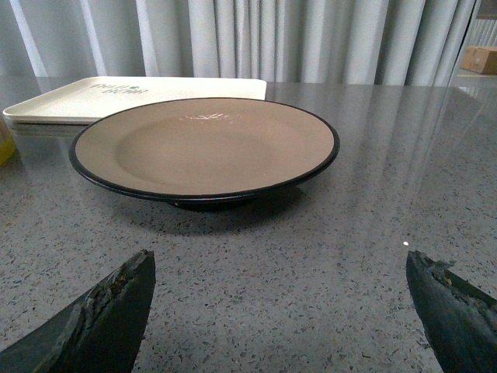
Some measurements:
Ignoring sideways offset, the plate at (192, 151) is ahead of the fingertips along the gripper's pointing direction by 0.210 meters.
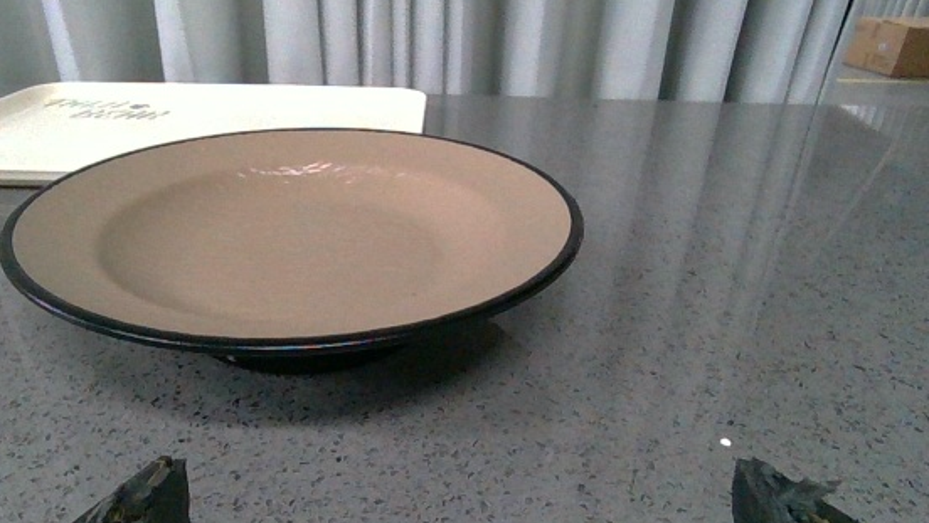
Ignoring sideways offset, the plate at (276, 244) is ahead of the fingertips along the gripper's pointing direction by 0.212 meters.
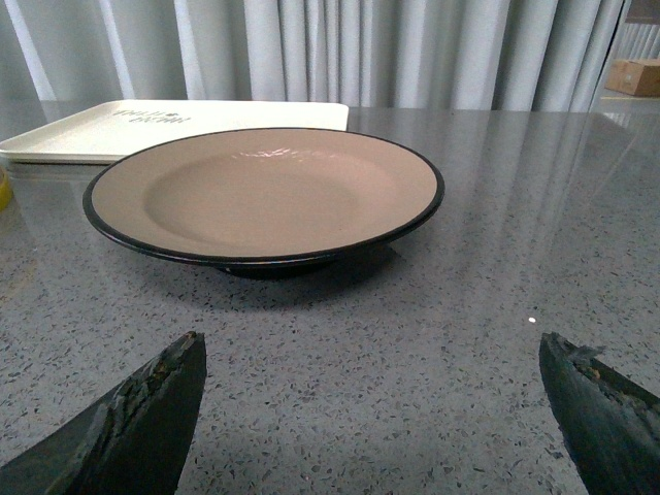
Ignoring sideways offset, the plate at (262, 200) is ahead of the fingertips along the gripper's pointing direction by 0.210 meters.
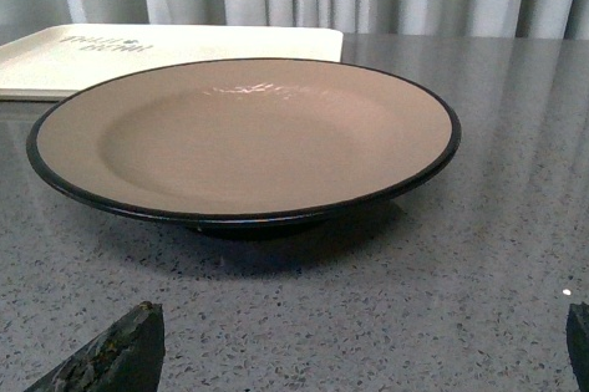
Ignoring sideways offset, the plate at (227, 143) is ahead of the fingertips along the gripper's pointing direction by 0.212 meters.
